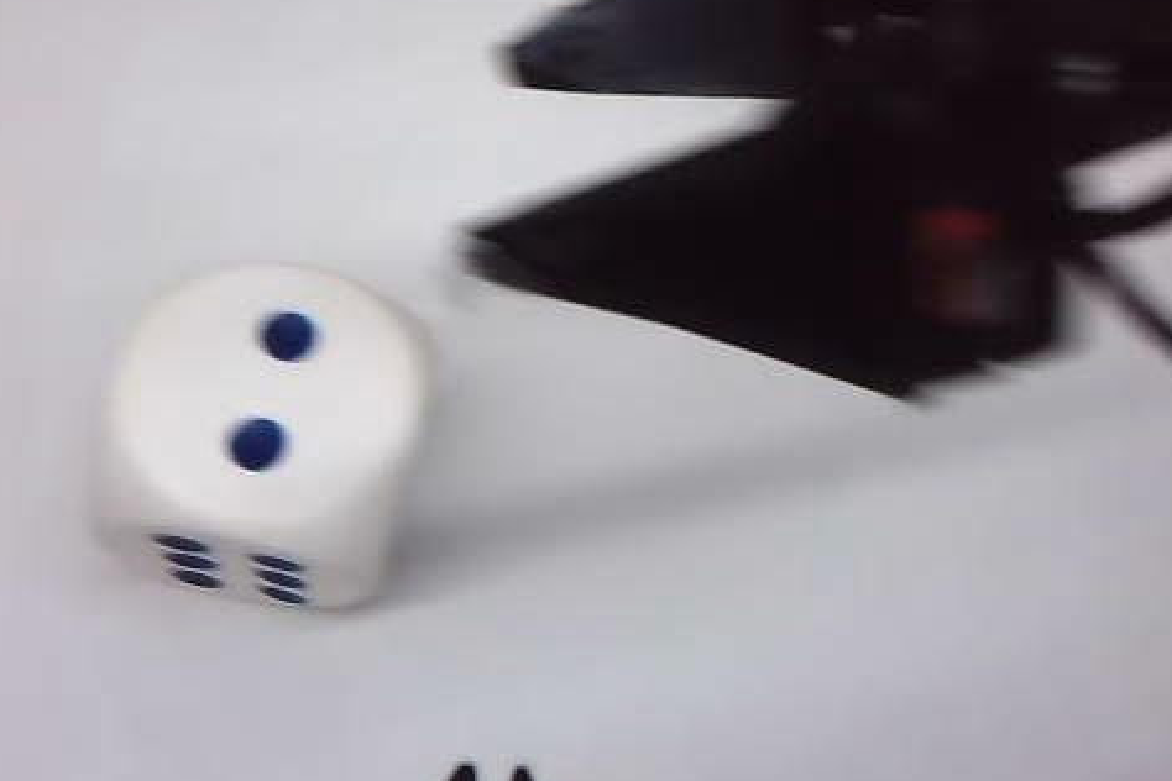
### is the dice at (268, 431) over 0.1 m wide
No.

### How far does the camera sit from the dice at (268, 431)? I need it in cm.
29.6 cm.

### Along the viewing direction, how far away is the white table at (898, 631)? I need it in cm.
Around 40.2 cm.

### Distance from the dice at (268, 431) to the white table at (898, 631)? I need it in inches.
roughly 9.3 in

